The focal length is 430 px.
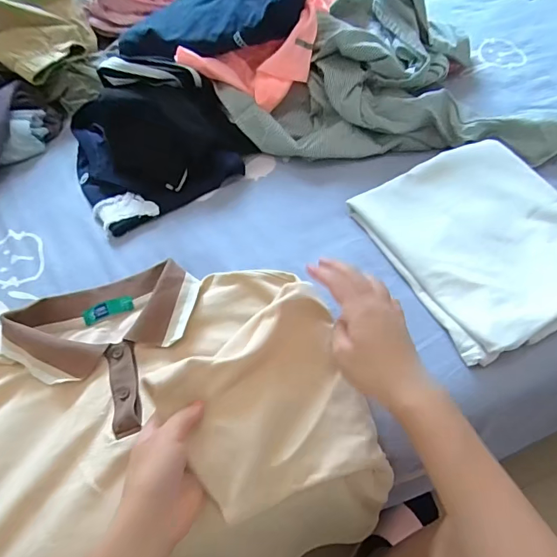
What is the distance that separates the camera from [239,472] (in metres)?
0.344

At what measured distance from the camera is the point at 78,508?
354mm

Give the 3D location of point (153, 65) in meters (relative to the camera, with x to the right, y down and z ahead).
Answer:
(-0.157, -0.268, 0.590)

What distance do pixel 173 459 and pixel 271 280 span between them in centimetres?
21.6

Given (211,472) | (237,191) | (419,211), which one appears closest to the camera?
(211,472)

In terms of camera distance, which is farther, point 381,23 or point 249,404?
point 381,23

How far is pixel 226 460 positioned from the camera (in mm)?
344

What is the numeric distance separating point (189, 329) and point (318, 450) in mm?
182

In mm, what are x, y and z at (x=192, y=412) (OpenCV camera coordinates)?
(-69, 109, 342)

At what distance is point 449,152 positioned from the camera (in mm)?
536

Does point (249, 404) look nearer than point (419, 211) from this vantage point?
Yes

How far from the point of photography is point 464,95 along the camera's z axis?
659 mm

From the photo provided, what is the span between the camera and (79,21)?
75.1 cm

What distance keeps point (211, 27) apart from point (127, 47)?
121 millimetres

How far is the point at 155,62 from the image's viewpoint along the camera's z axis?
590 mm

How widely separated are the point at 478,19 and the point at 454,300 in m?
0.610

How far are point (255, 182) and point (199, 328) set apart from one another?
225mm

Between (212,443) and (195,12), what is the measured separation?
1.890 feet

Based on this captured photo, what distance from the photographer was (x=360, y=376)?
12.70 inches

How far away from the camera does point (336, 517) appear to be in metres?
0.422

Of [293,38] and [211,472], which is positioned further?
[293,38]

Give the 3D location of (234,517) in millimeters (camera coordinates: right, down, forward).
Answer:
(-36, 195, 333)

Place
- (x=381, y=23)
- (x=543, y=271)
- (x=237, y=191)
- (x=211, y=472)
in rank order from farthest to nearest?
(x=381, y=23)
(x=237, y=191)
(x=543, y=271)
(x=211, y=472)
